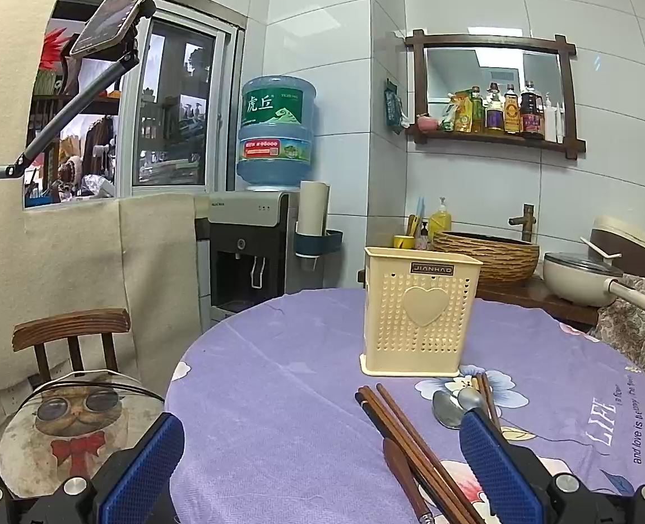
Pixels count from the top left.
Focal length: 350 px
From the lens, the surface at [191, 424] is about 29.2 centimetres away.
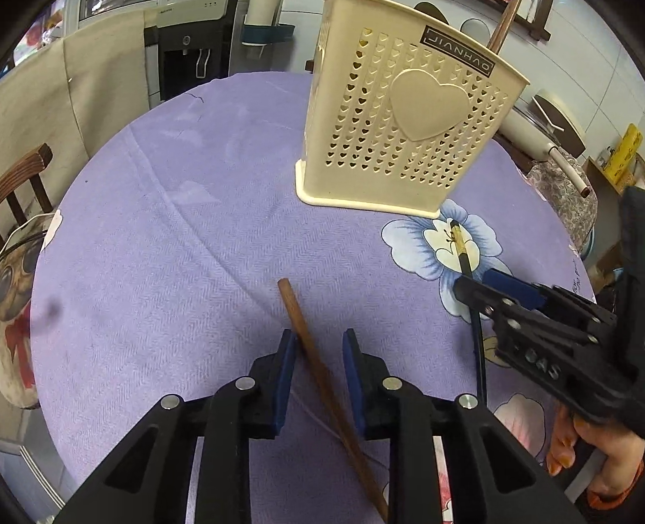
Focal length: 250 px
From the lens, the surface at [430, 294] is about 16.4 centimetres away.
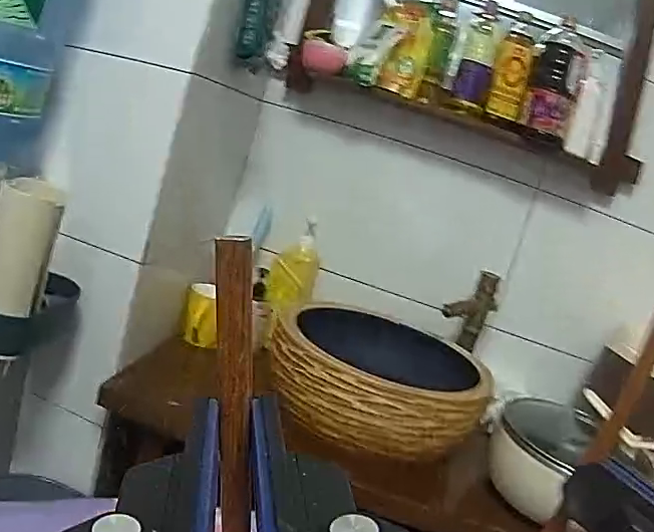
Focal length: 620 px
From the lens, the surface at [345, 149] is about 124.0 centimetres away.
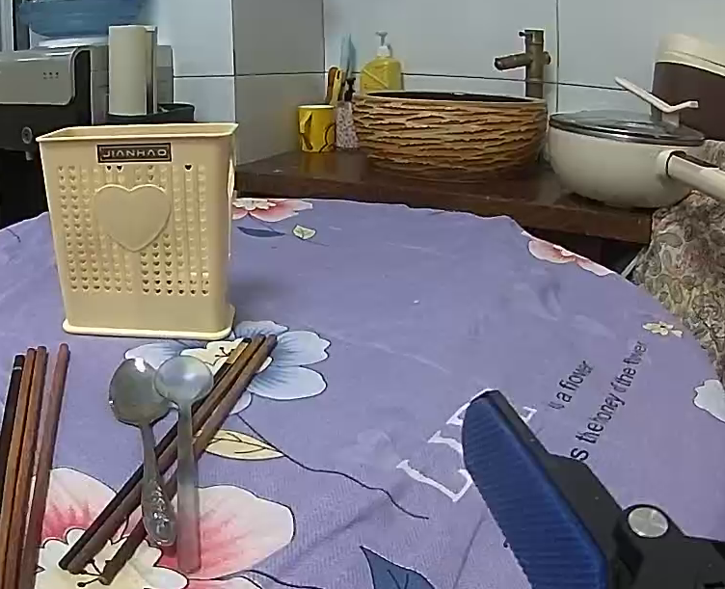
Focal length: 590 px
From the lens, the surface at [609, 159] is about 83.1 centimetres away.
